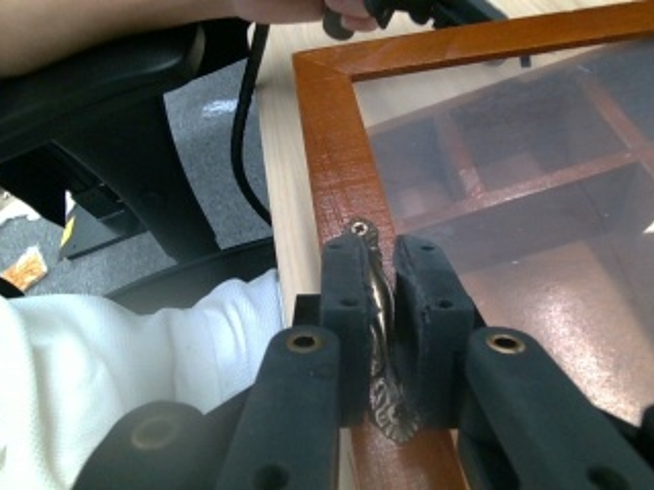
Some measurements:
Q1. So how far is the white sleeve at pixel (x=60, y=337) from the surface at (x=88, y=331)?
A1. Straight-line distance, the white sleeve at pixel (x=60, y=337) to the surface at (x=88, y=331): 2 cm.

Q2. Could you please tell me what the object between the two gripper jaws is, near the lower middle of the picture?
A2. An ornate metal handle

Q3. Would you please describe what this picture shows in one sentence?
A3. A black gripper is positioned around an ornate metal handle on a reddish-brown wooden frame with a clear panel, resting on a light wooden table beside a black chair.

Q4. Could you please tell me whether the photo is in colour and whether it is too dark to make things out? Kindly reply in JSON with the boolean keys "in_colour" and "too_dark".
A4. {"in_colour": true, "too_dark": false}

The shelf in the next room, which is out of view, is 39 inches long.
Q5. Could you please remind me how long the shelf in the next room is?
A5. The shelf in the next room is 39 inches long.

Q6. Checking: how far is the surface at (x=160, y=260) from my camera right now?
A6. Measured from the camera, the surface at (x=160, y=260) is 132 cm away.

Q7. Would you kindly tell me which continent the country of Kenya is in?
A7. Africa

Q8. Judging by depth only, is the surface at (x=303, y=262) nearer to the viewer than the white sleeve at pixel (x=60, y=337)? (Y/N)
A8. Y

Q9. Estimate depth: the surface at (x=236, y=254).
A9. The depth of the surface at (x=236, y=254) is 47 cm.

